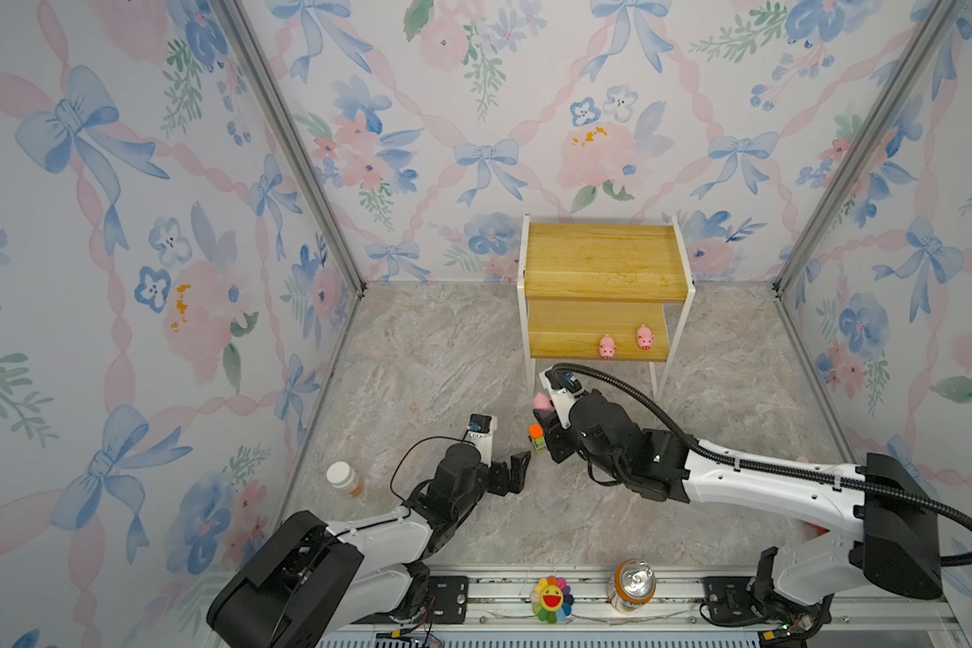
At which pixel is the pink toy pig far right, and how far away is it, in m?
(645, 335), 0.883 m
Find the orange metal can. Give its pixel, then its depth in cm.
(633, 582), 67.6 cm
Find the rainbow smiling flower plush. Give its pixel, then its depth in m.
(552, 598), 0.753 m
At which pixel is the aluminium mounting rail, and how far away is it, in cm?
(516, 614), 74.7 cm
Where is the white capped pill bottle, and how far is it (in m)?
(341, 474), 0.819 m
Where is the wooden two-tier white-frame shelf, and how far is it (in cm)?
(592, 291), 75.9 cm
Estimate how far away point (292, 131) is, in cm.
90.4
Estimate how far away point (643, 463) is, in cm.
56.4
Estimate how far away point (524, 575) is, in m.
0.787
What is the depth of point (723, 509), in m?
0.856
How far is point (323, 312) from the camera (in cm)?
109.2
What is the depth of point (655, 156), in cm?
97.6
